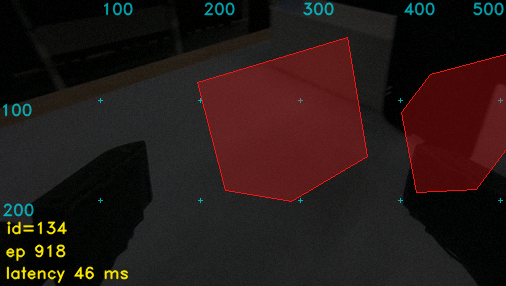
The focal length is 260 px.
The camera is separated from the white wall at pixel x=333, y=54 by 344 mm.
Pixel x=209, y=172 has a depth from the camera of 256 mm.
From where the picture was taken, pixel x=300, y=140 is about 298 mm away.
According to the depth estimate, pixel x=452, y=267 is 190 mm from the camera.
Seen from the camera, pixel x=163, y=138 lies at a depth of 293 mm.
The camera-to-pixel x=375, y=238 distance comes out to 206 mm.
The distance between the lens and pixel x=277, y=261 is 190 mm.
